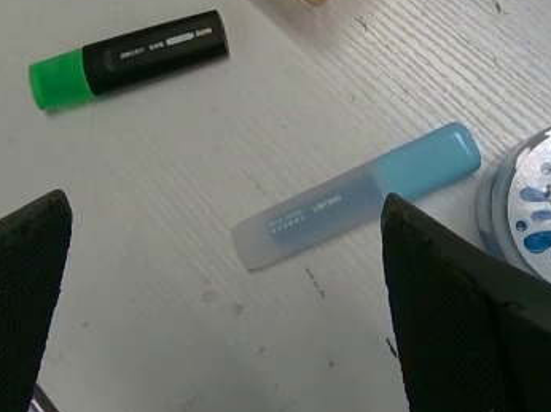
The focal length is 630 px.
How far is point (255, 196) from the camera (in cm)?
30.5
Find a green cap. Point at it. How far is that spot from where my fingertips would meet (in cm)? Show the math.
Where the fingertips would meet: at (223, 207), depth ≈ 14.9 cm
Green cap: at (61, 85), depth ≈ 32.0 cm
Ahead = object depth - fingertip depth = 32.0 - 14.9 = 17.1 cm
Right of the fingertips ≈ -9.1 cm
Down from the fingertips ≈ -4.4 cm
Total distance = √(ahead² + right² + down²) = √(17.1² + (-9.1)² + (-4.4)²) = 19.9 cm
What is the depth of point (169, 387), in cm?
30.5
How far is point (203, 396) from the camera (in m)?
0.30
